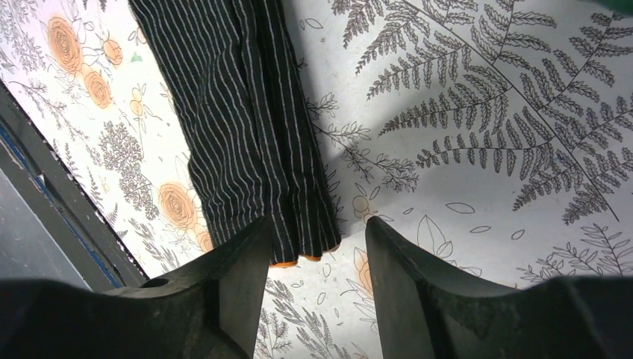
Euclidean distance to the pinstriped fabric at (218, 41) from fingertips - 10.4 centimeters
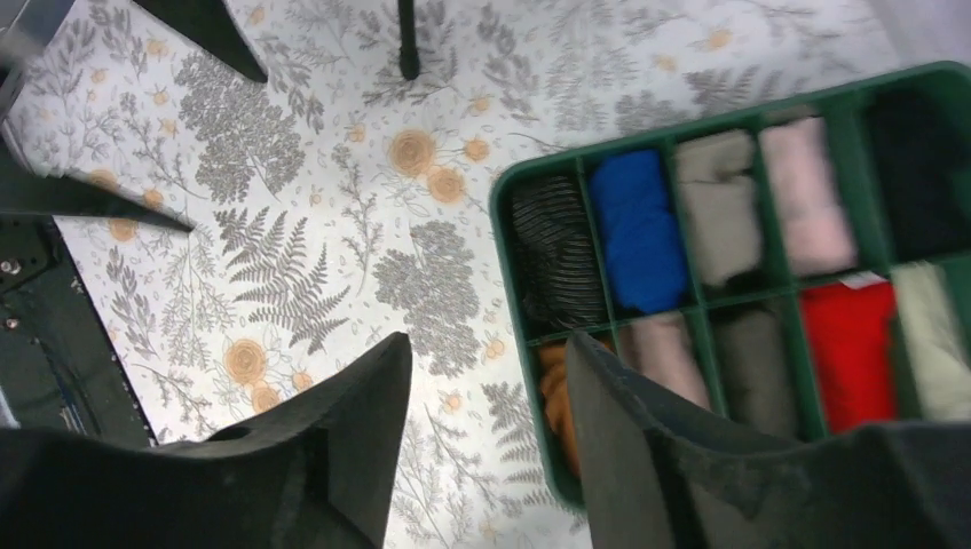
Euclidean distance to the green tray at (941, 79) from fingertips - 35.3 centimeters
